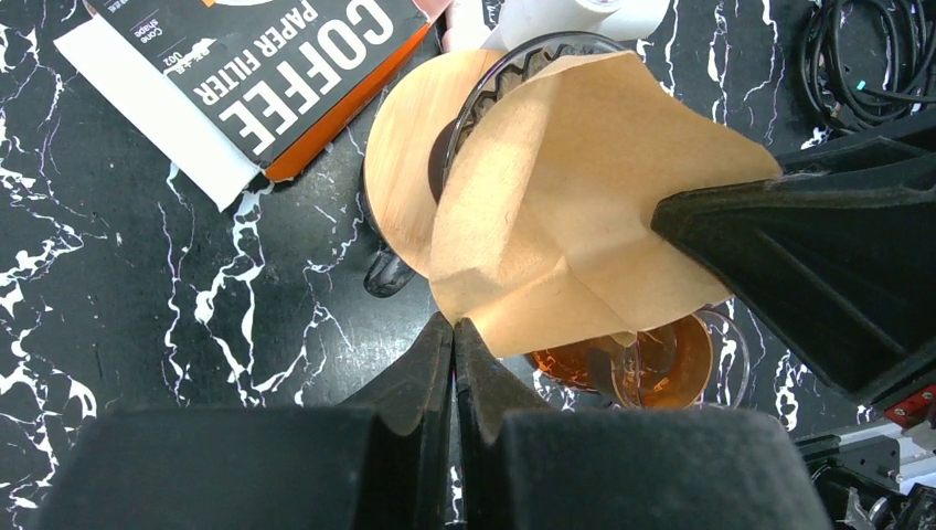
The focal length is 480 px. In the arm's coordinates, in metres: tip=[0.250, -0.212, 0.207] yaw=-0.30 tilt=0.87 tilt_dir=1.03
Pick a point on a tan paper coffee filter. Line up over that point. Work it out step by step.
Tan paper coffee filter: pixel (554, 267)
Where the gripper would land: (380, 283)
Error right in the picture ≈ 0.035 m
Error up in the picture ≈ 0.018 m
Picture right, in the arm's axes = (cos(yaw), sin(yaw)) = (cos(-0.30), sin(-0.30)) = (0.955, -0.296)
Picture up, in the arm's axes = (-sin(yaw), cos(yaw)) = (0.296, 0.955)
Move = error right * picture right + error up * picture up = 0.035 * (0.955, -0.296) + 0.018 * (0.296, 0.955) = (0.039, 0.007) m
Goal = tip + move = (0.250, -0.212) + (0.039, 0.007) = (0.289, -0.205) m
Length of the move = sqrt(0.039^2 + 0.007^2) = 0.040 m
Lined up to begin with (within 0.02 m)? 0.040 >= 0.02, so no
